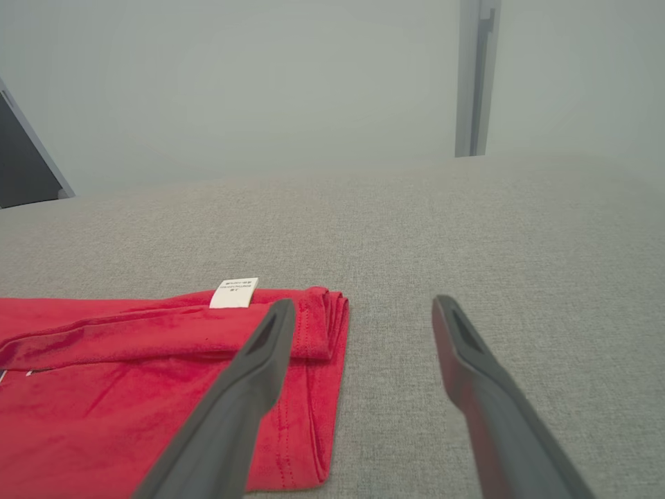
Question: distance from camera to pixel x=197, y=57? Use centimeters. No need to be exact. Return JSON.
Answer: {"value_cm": 71}

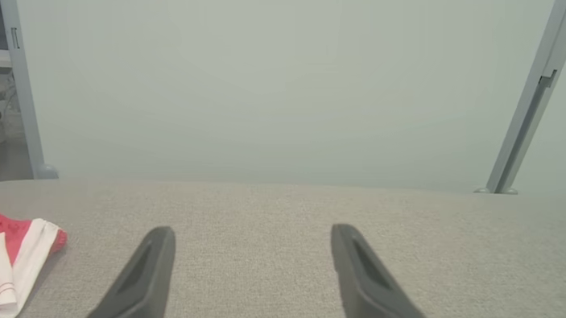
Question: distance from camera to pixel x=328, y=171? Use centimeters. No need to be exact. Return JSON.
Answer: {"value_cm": 87}

